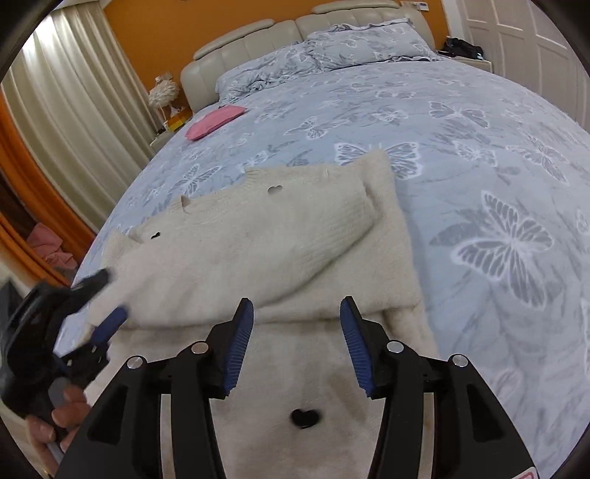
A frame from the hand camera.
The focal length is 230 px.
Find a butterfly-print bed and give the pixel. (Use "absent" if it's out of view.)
<479, 155>
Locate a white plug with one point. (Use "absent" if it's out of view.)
absent
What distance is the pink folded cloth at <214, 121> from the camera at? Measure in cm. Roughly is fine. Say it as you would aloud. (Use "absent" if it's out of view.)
sixty-seven centimetres
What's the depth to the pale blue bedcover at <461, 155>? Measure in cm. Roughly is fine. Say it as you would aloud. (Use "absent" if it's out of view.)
twenty-three centimetres
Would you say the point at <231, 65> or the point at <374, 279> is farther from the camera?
the point at <231, 65>
